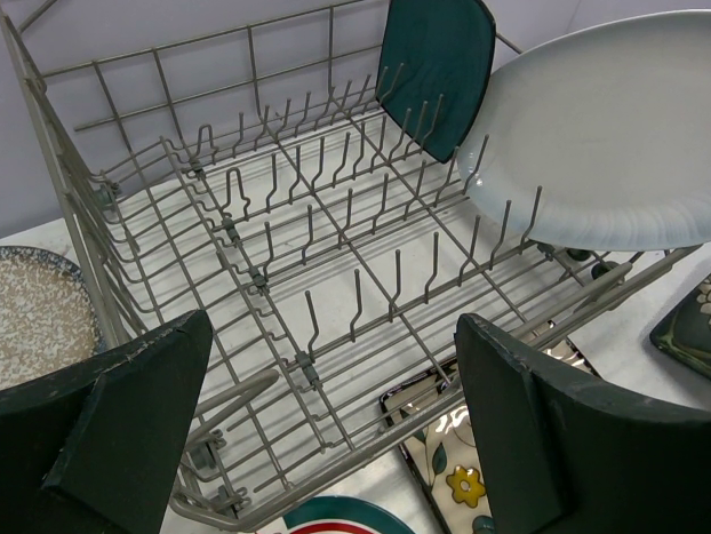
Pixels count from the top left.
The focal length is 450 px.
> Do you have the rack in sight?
yes
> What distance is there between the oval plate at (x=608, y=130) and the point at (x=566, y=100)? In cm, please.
about 4.9 cm
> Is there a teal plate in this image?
yes
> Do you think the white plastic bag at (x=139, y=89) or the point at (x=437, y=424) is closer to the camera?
no white plastic bag visible
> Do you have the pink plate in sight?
no
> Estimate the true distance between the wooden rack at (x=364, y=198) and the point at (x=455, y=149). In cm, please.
not in the image
